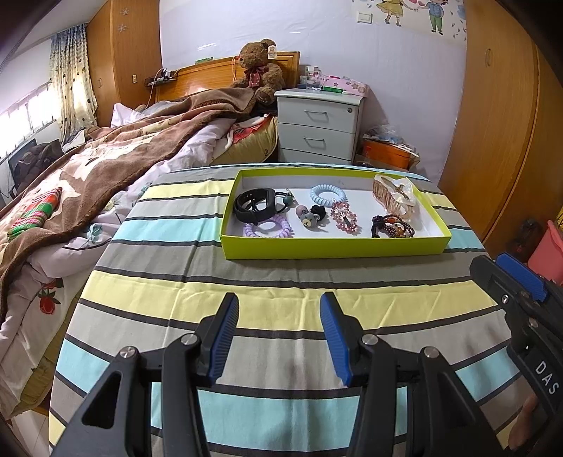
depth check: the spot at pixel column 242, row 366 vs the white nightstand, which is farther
white nightstand
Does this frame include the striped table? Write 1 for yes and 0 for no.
1
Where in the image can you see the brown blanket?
column 105, row 166
